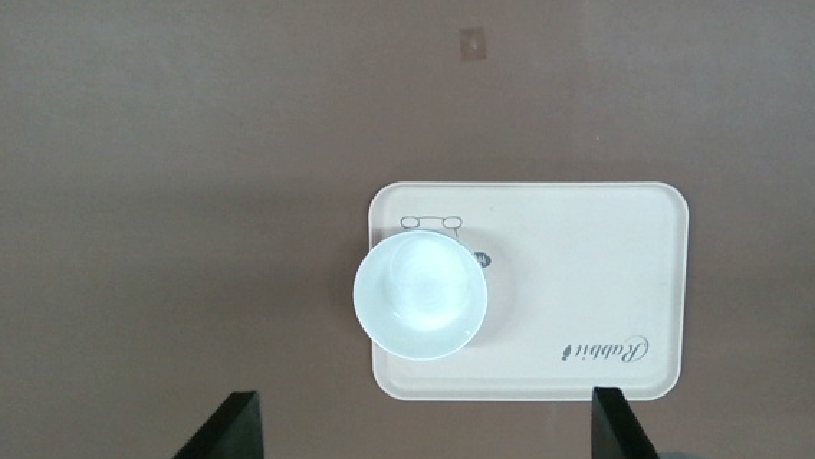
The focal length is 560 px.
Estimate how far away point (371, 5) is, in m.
0.517
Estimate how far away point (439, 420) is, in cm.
56.9
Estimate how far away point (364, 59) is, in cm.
52.3
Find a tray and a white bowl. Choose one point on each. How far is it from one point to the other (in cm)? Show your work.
Tray: at (582, 261), depth ~ 54.4 cm
White bowl: at (420, 282), depth ~ 53.4 cm
Gap across the image ~ 15.9 cm
Depth gap = 54.4 - 53.4 = 1.0 cm
Straight-line distance = sqrt(gap across the image**2 + depth gap**2) = sqrt(15.9**2 + 1.0**2) = 15.9 cm
